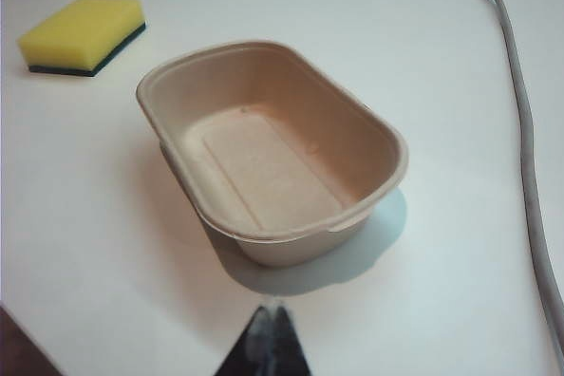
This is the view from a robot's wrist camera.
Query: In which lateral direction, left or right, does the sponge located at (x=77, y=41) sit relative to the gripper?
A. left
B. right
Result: A
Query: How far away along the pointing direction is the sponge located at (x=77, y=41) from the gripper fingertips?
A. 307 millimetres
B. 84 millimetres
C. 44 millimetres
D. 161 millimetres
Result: A
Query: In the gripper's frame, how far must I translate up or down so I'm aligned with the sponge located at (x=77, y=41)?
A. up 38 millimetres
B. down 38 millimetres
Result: B
